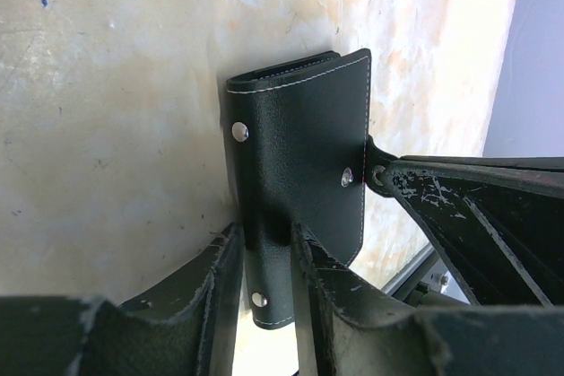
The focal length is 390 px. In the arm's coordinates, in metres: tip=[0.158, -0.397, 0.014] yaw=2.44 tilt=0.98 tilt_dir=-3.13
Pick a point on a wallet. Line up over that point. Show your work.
Wallet: at (297, 103)
Where the gripper would land: (262, 230)
Offset right in the picture ≈ 0.009 m
Offset up in the picture ≈ 0.048 m
Picture right, in the arm's axes = (cos(yaw), sin(yaw)) = (cos(2.44), sin(2.44)) = (-0.764, 0.645)
Picture up, in the arm's axes = (-sin(yaw), cos(yaw)) = (-0.645, -0.764)
Move = offset right · picture right + offset up · picture up = 0.009 · (-0.764, 0.645) + 0.048 · (-0.645, -0.764) = (-0.038, -0.031) m
Target = tip + move = (0.158, -0.397) + (-0.038, -0.031) = (0.120, -0.428) m
Distance to move = √((-0.038)² + (-0.031)²) = 0.049 m
Lined up to begin with (within 0.02 m)? 0.049 ≥ 0.02, so no
